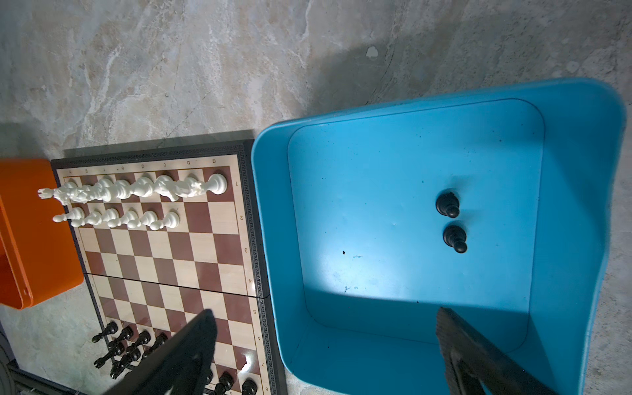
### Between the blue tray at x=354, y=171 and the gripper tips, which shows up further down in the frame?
The gripper tips.

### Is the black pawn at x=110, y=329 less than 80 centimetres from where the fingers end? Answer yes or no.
Yes.

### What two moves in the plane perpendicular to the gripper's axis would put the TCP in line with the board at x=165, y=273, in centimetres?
18.3 centimetres to the left / 10.7 centimetres down.

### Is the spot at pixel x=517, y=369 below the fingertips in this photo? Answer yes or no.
Yes.

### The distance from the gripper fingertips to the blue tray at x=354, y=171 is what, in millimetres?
116 millimetres.

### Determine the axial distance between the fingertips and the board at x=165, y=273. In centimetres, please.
13.3 centimetres.

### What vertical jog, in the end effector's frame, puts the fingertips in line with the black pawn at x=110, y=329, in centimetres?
20.7 centimetres down.

